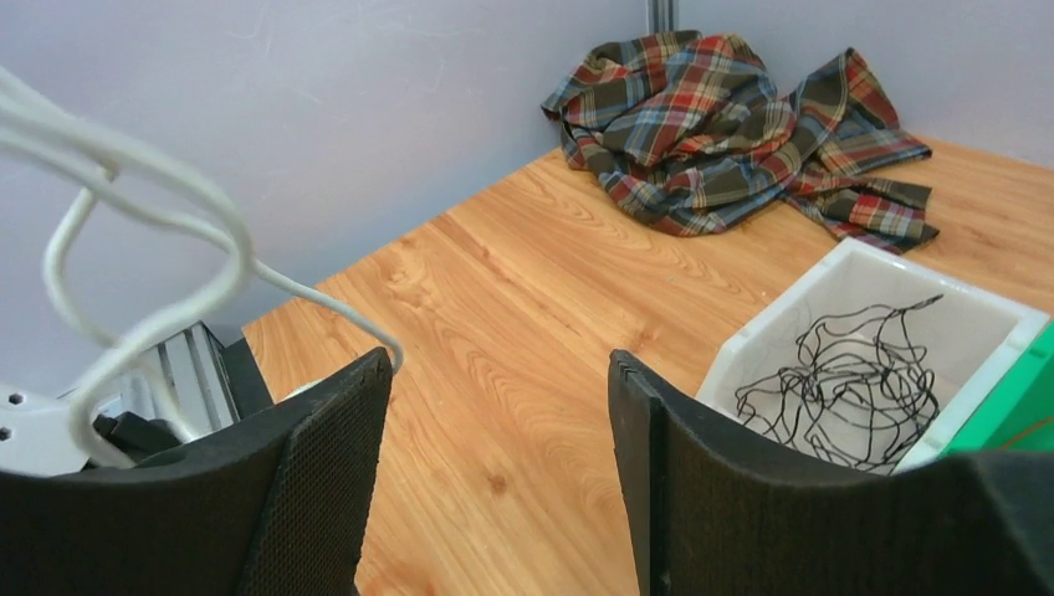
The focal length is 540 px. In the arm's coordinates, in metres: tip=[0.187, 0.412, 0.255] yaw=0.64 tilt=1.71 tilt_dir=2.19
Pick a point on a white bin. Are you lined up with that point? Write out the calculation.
White bin: at (975, 329)
Where the gripper would land if lowered straight down: below the image
Offset right in the image: about 0.259 m
Offset up in the image: about 0.137 m
Image right, in the arm's axes = (cos(yaw), sin(yaw)) = (cos(0.64), sin(0.64)) = (0.802, 0.597)
Image up, in the arm's axes = (-sin(yaw), cos(yaw)) = (-0.597, 0.802)
Move = offset right * image right + offset up * image up = 0.259 * (0.802, 0.597) + 0.137 * (-0.597, 0.802) = (0.126, 0.264) m
Goal = tip + move = (0.187, 0.412) + (0.126, 0.264) = (0.313, 0.676) m
Length of the move = sqrt(0.126^2 + 0.264^2) = 0.293 m
Lined up (within 0.02 m)? 0.293 >= 0.02, so no
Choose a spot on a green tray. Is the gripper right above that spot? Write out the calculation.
Green tray: at (1016, 409)
Where the gripper would land if lowered straight down: below the image
Offset right in the image: about 0.240 m
Offset up in the image: about 0.074 m
Image right, in the arm's axes = (cos(yaw), sin(yaw)) = (cos(0.64), sin(0.64)) = (0.802, 0.597)
Image up, in the arm's axes = (-sin(yaw), cos(yaw)) = (-0.597, 0.802)
Move = offset right * image right + offset up * image up = 0.240 * (0.802, 0.597) + 0.074 * (-0.597, 0.802) = (0.148, 0.203) m
Goal = tip + move = (0.187, 0.412) + (0.148, 0.203) = (0.335, 0.615) m
Length of the move = sqrt(0.148^2 + 0.203^2) = 0.251 m
Lined up (within 0.02 m)? 0.251 >= 0.02, so no
